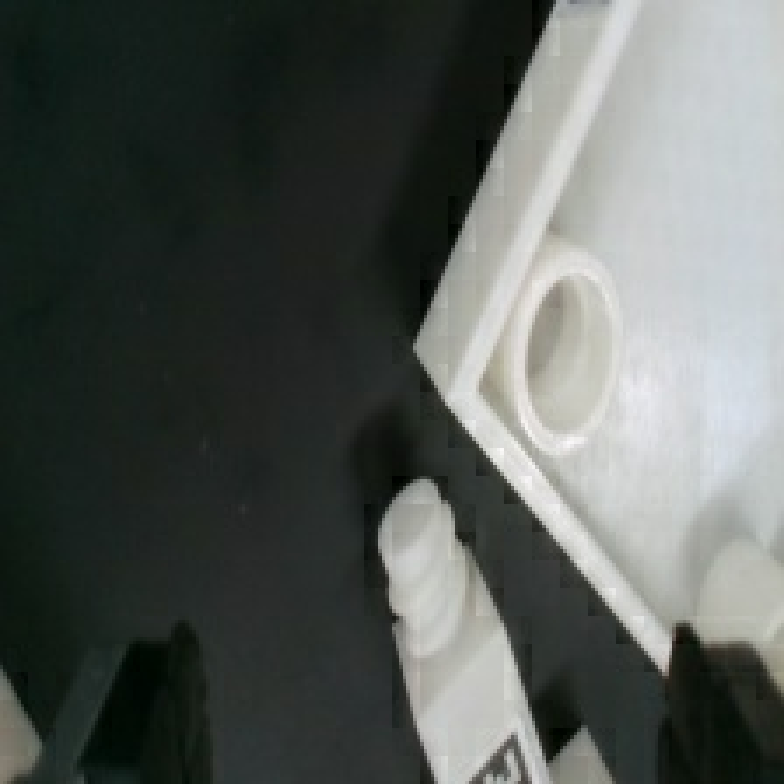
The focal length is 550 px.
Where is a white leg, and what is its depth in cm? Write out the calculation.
Pixel: (442, 631)
Opposite edges: (400, 656), (501, 625)
Size in the image = sqrt((501 - 400)**2 + (656 - 625)**2) = 106 px
Physical size ~ 3.1 cm
Distance from the camera = focal length * physical size / size in the image = 550 * 3.1 / 106 = 16.1 cm
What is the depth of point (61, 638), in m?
0.158
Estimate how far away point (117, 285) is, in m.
0.147
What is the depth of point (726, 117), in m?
0.182
